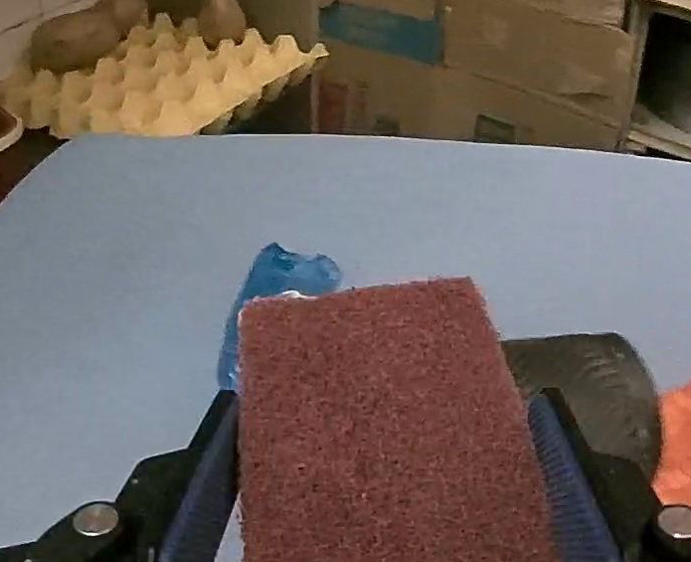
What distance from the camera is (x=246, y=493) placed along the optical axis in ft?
0.342

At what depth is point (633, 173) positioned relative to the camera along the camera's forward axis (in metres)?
0.342

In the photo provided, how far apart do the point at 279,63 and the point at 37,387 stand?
493 mm

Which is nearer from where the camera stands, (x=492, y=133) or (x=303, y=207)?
(x=303, y=207)

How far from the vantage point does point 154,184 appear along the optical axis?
340 mm

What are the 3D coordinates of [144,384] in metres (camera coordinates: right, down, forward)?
(-0.080, 0.041, 0.232)

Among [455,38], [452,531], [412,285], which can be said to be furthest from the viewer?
[455,38]

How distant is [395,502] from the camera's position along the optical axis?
10.1cm

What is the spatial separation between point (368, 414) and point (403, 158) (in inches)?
10.13

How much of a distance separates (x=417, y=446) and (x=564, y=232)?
0.225 metres

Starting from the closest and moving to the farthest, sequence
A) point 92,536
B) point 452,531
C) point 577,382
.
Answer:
point 92,536 < point 452,531 < point 577,382

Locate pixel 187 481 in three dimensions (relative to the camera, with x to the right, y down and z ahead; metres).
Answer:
(-0.024, 0.031, 0.089)

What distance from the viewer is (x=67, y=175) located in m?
0.353

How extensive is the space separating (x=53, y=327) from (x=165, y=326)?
5.5 cm

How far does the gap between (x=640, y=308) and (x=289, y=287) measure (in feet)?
0.529

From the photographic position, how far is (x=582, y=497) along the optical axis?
8.2 centimetres

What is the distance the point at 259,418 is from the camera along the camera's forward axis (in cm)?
11.4

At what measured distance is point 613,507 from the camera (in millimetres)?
77

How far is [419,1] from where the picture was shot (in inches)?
24.05

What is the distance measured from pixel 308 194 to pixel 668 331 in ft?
0.642

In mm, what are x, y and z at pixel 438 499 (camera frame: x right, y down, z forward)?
(16, 38, 101)

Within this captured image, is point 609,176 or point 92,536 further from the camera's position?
point 609,176

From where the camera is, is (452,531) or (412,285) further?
(412,285)
